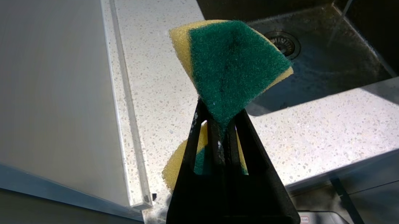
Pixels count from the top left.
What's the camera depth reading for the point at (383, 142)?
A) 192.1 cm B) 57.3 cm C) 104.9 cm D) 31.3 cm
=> D
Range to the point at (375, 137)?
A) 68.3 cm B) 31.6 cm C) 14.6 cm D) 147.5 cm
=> B
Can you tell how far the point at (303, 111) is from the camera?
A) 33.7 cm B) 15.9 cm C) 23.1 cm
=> A
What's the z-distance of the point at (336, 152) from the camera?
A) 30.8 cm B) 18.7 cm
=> A
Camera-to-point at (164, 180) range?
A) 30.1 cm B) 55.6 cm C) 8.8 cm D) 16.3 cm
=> A
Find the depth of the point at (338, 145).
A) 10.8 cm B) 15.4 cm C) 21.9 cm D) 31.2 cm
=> D
